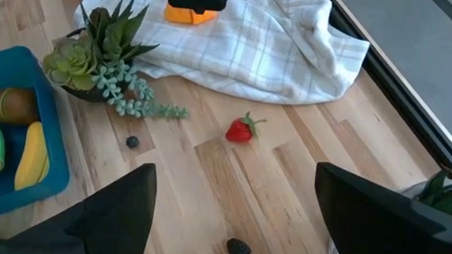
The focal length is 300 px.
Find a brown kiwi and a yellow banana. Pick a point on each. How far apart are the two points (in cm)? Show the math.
Brown kiwi: at (12, 106), depth: about 36.0 cm
Yellow banana: at (32, 155), depth: about 35.1 cm
Gap in the image plane: about 6.6 cm
Depth gap = 36.0 - 35.1 = 0.9 cm
Straight-line distance = sqrt(gap in the image plane^2 + depth gap^2) = sqrt(6.6^2 + 0.9^2) = 6.7 cm
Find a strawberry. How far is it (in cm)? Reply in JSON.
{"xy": [240, 130], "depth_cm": 37.5}
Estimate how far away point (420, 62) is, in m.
1.503
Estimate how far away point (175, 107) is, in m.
0.403
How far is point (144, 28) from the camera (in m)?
0.432
